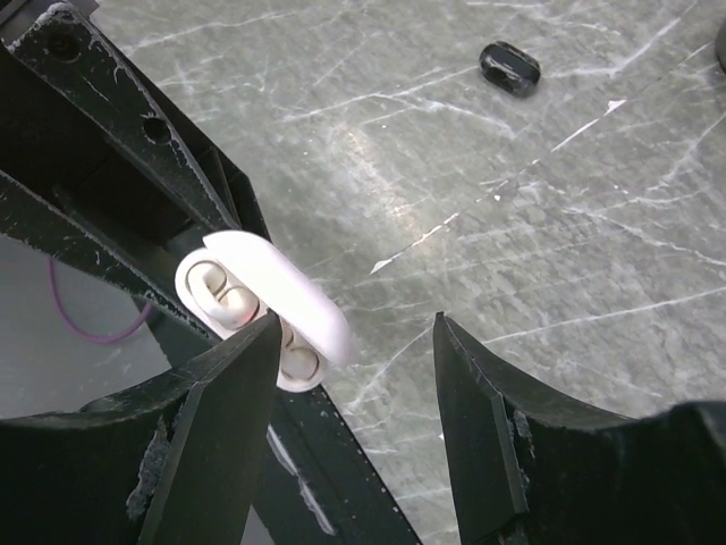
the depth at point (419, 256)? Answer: 457 millimetres
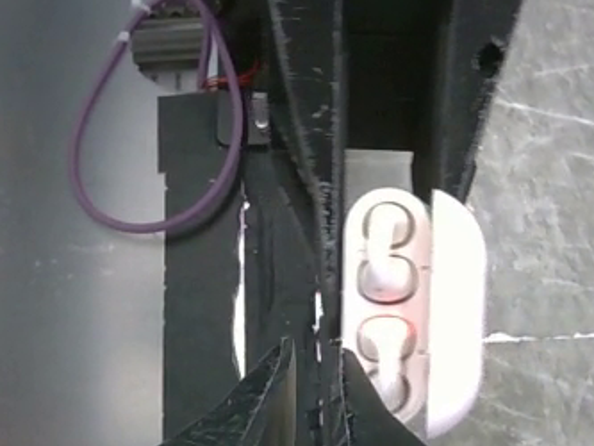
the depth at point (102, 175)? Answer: 538 millimetres
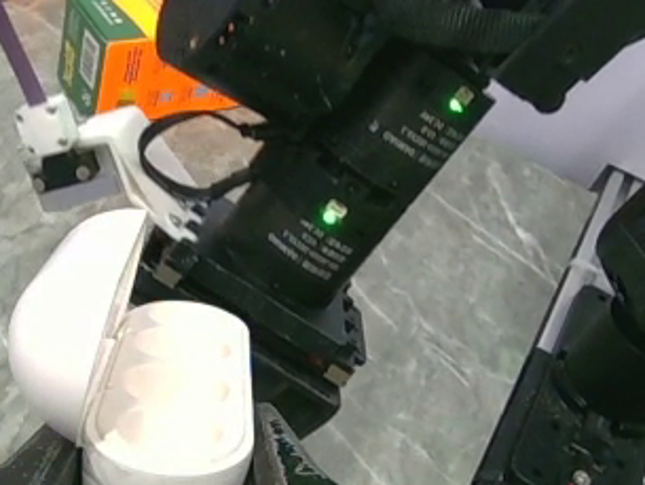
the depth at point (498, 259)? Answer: 614 millimetres
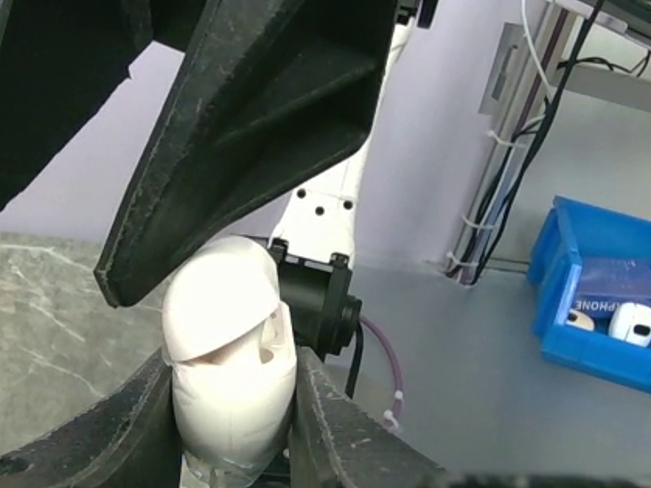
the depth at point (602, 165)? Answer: 819 millimetres
